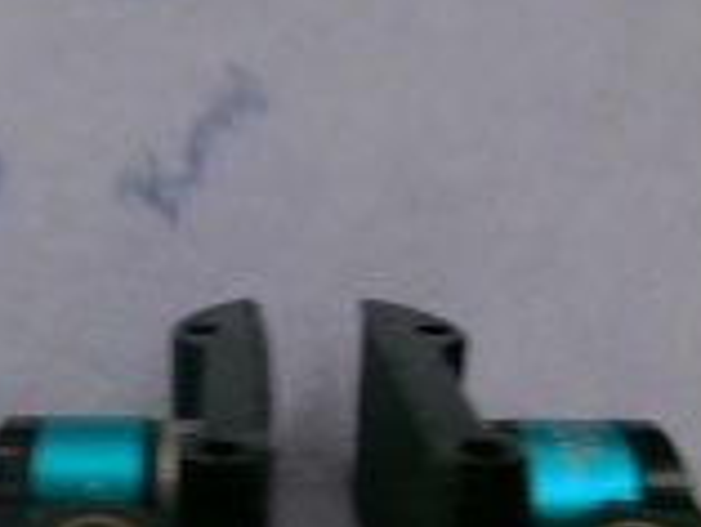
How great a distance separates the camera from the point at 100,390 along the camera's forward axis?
101 mm

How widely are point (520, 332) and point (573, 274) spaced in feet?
0.04

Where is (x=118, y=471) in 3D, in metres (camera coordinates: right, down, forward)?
(-0.020, 0.017, 0.079)

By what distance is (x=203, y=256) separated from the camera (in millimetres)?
117

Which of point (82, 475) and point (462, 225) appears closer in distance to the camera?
point (82, 475)

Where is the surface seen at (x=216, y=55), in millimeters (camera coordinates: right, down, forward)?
(-20, -30, 144)

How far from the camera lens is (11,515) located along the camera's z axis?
2.97 inches

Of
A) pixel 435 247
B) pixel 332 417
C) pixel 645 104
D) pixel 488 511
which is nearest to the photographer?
pixel 488 511

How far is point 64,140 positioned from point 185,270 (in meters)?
0.03

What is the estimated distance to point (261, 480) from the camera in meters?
0.08

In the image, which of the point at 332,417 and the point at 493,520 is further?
the point at 332,417

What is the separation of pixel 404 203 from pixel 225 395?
53 millimetres

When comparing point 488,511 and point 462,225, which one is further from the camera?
point 462,225

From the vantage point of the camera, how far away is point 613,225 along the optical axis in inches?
5.18

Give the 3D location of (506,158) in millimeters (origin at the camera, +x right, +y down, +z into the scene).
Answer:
(21, -14, 138)

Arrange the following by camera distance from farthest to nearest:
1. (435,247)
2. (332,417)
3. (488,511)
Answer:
(435,247) > (332,417) > (488,511)

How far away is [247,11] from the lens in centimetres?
15.1

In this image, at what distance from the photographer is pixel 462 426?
81mm

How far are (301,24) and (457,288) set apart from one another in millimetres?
54

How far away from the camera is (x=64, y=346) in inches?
4.10

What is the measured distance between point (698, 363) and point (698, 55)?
62mm

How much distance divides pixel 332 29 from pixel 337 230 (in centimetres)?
4.1

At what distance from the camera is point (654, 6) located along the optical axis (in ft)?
0.54
